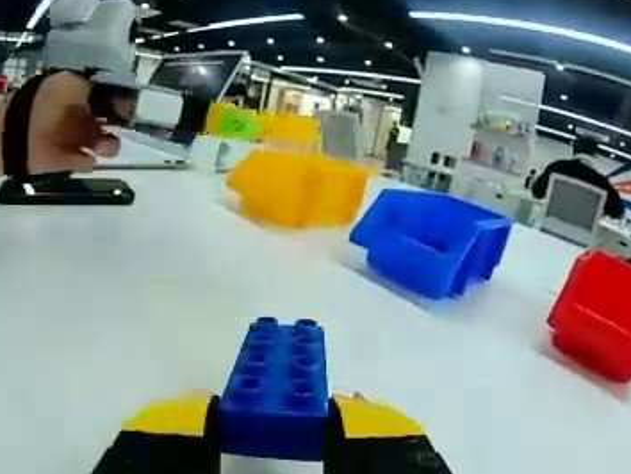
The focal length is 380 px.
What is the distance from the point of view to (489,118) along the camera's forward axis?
12.162ft

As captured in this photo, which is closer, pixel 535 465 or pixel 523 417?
pixel 535 465

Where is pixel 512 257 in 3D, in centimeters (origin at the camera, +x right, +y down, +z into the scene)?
(33.0, 3.6, 56.5)

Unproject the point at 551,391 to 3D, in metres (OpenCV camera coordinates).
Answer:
(0.172, 0.110, 0.214)

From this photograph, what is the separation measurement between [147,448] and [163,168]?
2.077ft

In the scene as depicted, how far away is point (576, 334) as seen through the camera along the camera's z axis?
25.4 centimetres

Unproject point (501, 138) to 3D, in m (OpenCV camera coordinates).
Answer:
(2.038, -1.031, 3.611)

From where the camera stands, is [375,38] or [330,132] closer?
[330,132]

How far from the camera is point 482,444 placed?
0.16 m

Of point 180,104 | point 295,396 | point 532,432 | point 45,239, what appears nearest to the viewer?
point 295,396

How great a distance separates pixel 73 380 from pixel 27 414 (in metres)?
0.03

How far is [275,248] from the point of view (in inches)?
14.77

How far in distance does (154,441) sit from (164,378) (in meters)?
0.10

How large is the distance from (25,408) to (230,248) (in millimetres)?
249

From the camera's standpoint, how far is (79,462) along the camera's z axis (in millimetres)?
101

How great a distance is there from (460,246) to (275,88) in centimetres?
498.6

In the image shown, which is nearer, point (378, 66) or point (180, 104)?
point (180, 104)

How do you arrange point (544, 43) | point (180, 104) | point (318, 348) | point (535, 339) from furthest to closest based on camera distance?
point (544, 43)
point (535, 339)
point (180, 104)
point (318, 348)

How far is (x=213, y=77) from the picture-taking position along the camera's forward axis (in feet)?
2.27

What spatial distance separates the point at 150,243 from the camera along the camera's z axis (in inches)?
12.39

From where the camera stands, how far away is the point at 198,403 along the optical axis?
91 mm

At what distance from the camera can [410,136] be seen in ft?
16.45

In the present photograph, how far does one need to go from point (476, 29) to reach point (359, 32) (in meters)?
1.66
